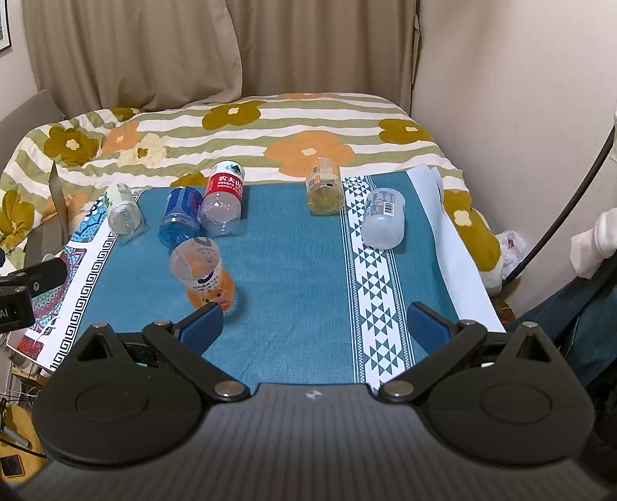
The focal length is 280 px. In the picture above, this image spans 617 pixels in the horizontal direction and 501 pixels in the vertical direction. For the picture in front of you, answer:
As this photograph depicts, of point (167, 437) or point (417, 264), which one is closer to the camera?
point (167, 437)

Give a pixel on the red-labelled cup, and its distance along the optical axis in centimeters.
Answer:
[225, 186], 41.2 centimeters

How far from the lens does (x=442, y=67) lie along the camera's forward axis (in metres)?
0.99

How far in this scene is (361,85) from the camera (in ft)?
4.56

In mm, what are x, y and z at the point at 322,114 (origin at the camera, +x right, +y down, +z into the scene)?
(43, -500, 1102)

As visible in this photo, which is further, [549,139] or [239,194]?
[549,139]

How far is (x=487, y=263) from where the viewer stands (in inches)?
22.10

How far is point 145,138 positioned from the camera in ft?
3.50

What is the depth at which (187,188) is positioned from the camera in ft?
1.36

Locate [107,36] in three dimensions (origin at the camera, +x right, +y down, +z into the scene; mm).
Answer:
(-1092, -1069, 940)

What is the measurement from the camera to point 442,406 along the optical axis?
0.05m

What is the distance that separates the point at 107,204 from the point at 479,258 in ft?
2.46

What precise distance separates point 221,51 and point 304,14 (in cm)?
44.7

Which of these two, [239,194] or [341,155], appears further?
[341,155]

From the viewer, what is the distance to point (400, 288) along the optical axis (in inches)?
14.03

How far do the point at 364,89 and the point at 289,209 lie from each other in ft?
4.11

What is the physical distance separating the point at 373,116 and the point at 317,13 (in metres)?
0.63

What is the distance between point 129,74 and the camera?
1.18 meters
